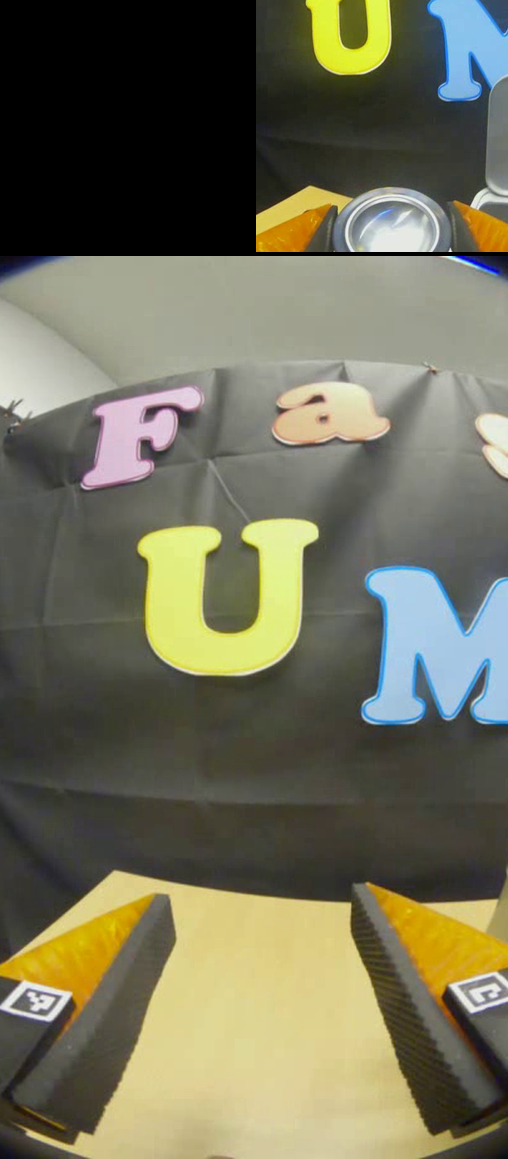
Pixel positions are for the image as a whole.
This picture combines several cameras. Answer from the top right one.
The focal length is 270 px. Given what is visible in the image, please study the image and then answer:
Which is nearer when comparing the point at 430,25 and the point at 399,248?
the point at 399,248

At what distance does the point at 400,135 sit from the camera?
69.8 centimetres

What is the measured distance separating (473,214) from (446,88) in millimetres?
509

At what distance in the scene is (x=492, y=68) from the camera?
53.9cm

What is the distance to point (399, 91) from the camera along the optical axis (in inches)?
25.87

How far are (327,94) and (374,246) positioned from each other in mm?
666

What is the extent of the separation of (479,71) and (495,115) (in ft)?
0.990

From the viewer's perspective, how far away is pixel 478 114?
0.593 metres

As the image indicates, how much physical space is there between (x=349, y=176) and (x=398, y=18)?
0.549 metres

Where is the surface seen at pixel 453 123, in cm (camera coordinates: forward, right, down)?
(62.8, 17.6, -0.3)

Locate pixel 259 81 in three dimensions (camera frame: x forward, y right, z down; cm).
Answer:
(84.0, -43.3, -16.7)

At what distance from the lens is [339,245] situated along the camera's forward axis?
0.121 meters

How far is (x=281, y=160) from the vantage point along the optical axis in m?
0.917

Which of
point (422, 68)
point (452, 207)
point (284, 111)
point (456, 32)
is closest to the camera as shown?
point (452, 207)

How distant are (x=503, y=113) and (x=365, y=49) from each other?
1.497 ft

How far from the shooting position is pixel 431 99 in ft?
2.067

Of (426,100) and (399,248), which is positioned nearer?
(399,248)

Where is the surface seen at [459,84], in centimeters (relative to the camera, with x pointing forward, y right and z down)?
(58.6, 18.1, -10.7)

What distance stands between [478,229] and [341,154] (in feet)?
2.320

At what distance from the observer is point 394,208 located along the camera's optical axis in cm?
13.2

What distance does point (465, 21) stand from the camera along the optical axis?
525 mm

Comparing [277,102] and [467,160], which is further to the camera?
[277,102]

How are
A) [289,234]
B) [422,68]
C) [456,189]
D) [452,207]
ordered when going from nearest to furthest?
[289,234]
[452,207]
[422,68]
[456,189]
